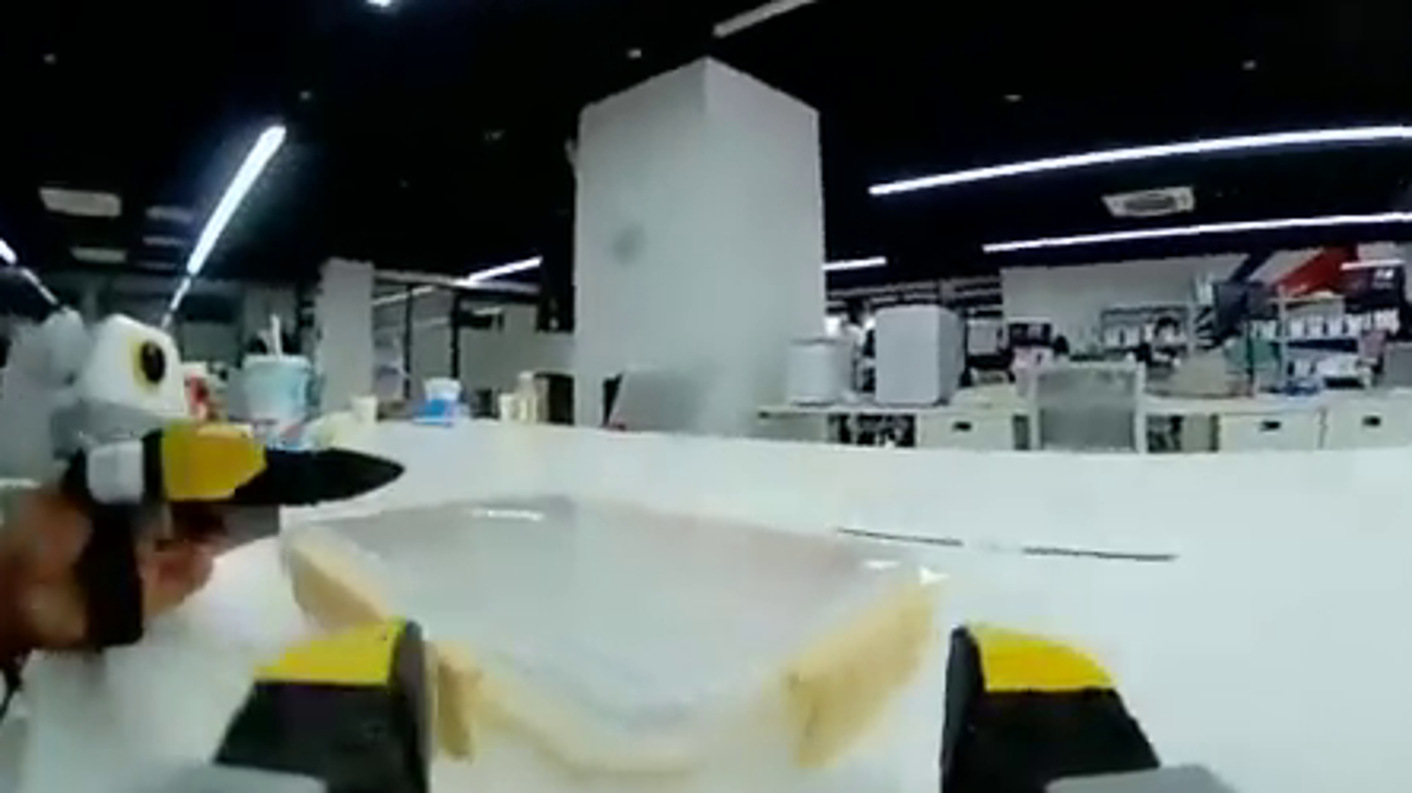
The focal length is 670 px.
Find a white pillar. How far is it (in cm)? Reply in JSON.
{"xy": [699, 179], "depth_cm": 334.0}
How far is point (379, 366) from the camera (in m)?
5.616
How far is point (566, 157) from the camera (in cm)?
457.3
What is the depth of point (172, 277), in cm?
491.1
